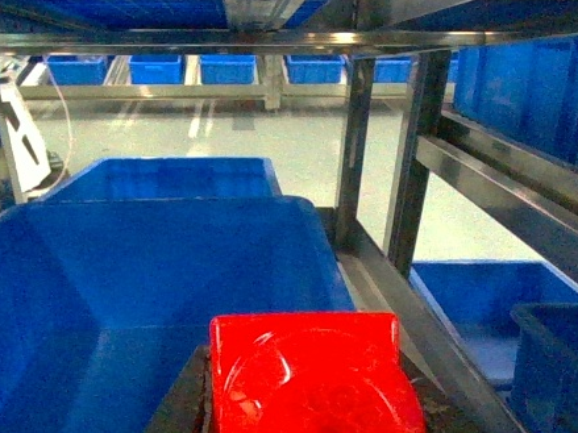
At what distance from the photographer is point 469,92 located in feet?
3.09

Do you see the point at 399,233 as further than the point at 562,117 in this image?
Yes

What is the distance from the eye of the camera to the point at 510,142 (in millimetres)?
768

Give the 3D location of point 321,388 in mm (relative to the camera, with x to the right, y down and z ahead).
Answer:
(4, 24, 72)

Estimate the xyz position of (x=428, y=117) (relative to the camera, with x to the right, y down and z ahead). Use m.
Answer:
(0.241, -0.172, 0.960)

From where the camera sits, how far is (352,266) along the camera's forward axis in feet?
3.12

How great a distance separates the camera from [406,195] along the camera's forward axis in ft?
3.32

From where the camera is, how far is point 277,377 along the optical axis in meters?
0.07

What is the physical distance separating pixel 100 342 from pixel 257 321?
0.58 m

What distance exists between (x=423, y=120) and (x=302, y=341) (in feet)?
3.06

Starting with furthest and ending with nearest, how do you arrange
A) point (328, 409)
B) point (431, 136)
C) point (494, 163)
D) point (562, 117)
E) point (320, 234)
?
1. point (431, 136)
2. point (494, 163)
3. point (562, 117)
4. point (320, 234)
5. point (328, 409)

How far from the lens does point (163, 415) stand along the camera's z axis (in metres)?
0.07

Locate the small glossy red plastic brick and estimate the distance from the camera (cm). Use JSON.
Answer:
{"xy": [310, 428], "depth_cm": 7.0}

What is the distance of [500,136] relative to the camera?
80.8 centimetres

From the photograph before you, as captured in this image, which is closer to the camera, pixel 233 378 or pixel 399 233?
pixel 233 378

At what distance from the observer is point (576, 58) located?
2.142 ft

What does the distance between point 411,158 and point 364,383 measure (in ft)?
3.12

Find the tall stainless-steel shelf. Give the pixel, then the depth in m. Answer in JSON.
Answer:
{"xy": [421, 152], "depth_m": 0.964}

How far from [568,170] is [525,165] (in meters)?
0.10
